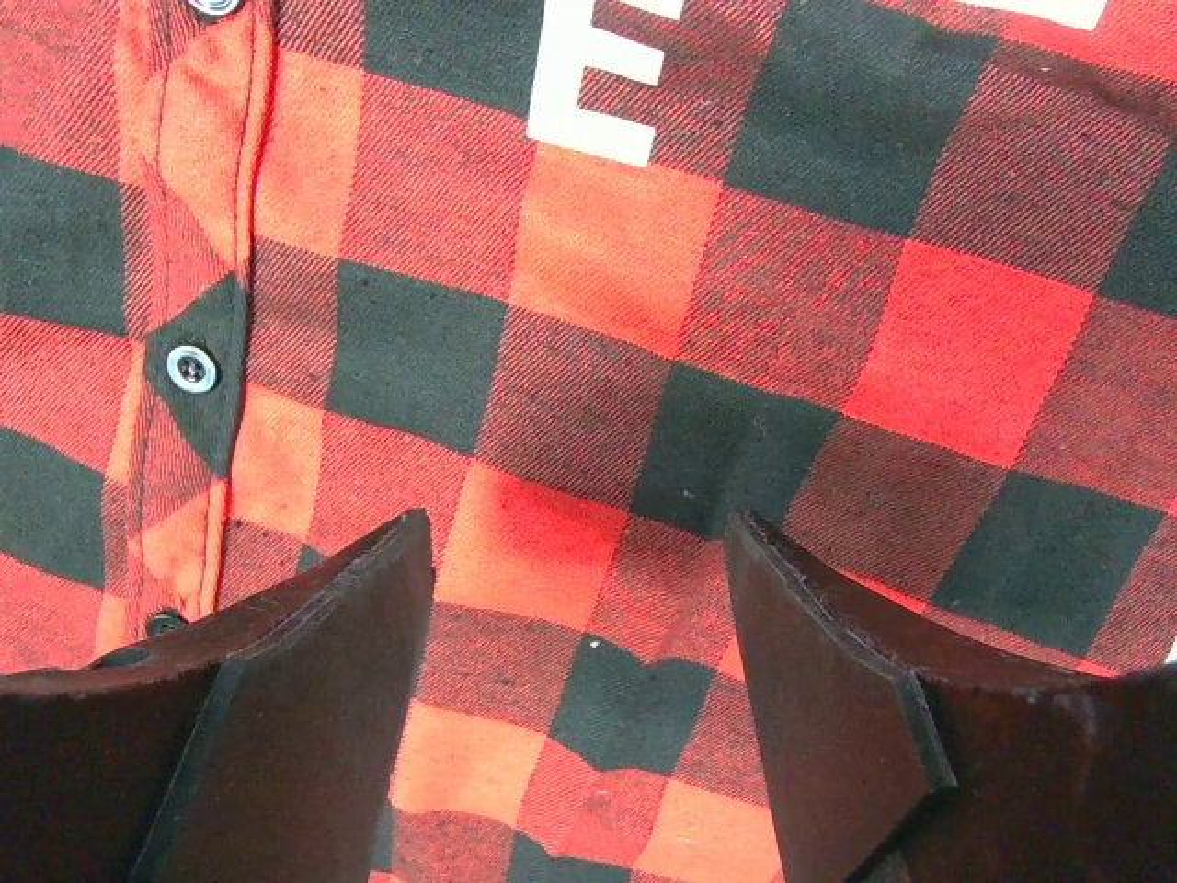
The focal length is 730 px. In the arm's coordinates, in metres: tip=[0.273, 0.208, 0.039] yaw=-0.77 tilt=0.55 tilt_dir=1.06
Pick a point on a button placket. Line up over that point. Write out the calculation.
Button placket: pixel (188, 366)
Spot straight below the gripper: (598, 480)
Offset right in the image ~ -0.103 m
Offset up in the image ~ 0.024 m
Image right, in the arm's axes = (cos(yaw), sin(yaw)) = (cos(-0.77), sin(-0.77)) = (0.718, -0.696)
Image up, in the arm's axes = (-sin(yaw), cos(yaw)) = (0.696, 0.718)
Move = offset right * image right + offset up * image up = -0.103 * (0.718, -0.696) + 0.024 * (0.696, 0.718) = (-0.057, 0.089) m
New position = tip + move = (0.273, 0.208) + (-0.057, 0.089) = (0.216, 0.297) m
Length of the move = sqrt((-0.057)**2 + 0.089**2) = 0.106 m
Lined up before the move (within 0.02 m)? 0.106 >= 0.02, so no
